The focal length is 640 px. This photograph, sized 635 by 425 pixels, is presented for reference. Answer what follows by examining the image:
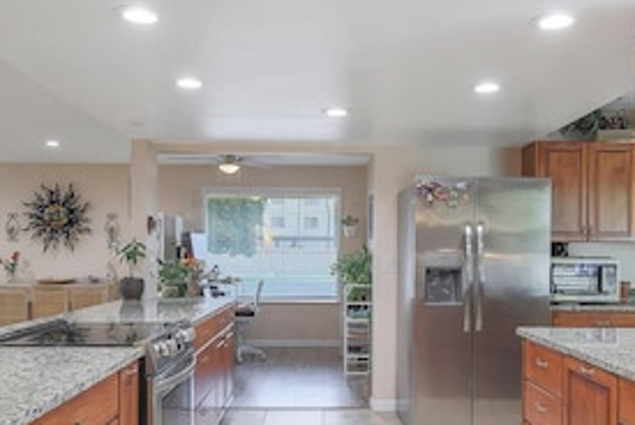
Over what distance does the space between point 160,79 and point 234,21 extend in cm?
96

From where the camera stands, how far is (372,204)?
516 cm

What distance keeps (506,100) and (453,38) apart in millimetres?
1142

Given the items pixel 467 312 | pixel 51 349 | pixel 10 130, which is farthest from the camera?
pixel 10 130

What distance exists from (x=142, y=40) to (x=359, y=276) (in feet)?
11.5

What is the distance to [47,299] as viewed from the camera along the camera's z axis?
7637mm

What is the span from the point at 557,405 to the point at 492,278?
72.1 inches

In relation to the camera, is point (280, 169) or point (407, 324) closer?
point (407, 324)

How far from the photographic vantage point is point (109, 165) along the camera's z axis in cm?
824

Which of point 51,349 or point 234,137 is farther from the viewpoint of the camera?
point 234,137

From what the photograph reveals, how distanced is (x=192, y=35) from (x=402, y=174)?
9.19ft

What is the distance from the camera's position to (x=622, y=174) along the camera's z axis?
4.80m

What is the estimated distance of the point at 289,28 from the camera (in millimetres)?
2580

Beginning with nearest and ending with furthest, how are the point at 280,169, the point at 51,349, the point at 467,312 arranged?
the point at 51,349, the point at 467,312, the point at 280,169

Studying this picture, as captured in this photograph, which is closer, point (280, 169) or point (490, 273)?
point (490, 273)

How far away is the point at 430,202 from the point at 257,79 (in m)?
1.63

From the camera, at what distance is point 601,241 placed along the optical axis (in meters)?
4.91

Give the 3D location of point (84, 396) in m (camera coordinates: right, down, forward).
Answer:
(-0.68, 0.54, 1.85)

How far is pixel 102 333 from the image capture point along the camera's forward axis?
2.79 m

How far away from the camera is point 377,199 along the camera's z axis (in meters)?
5.09

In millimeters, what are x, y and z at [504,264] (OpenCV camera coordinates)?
(1287, 369, 4334)

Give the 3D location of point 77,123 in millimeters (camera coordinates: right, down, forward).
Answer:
(-2081, -751, 5638)

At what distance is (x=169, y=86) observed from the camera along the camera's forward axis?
11.4 feet
